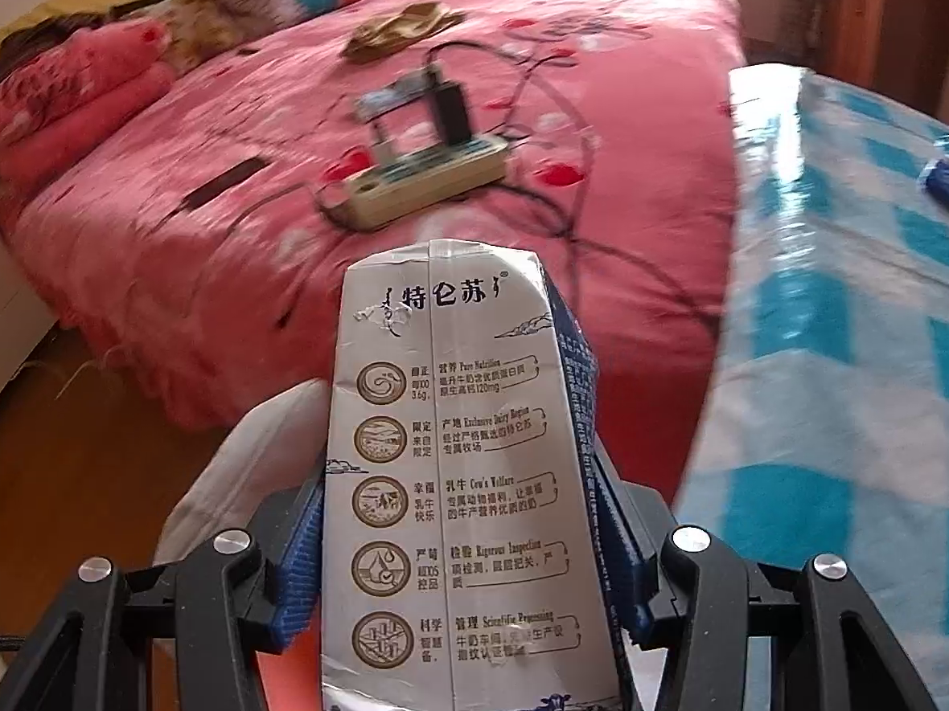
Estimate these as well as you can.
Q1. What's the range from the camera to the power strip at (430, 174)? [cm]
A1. 46.5

